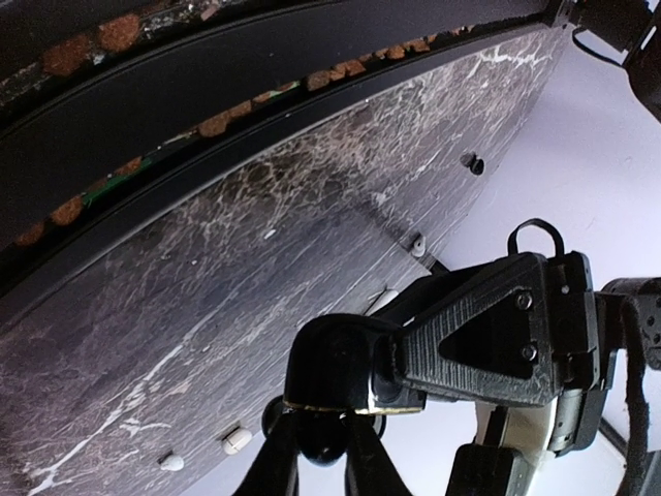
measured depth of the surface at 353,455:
73 mm
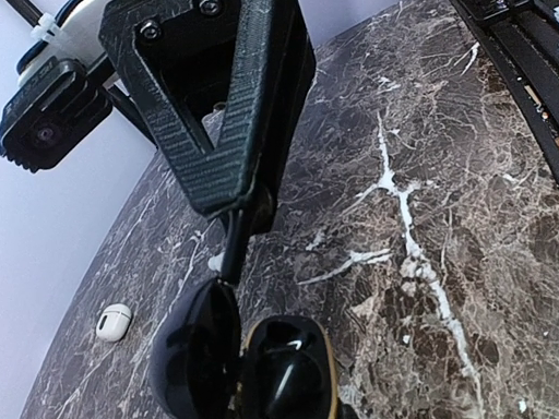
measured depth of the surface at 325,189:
313 mm
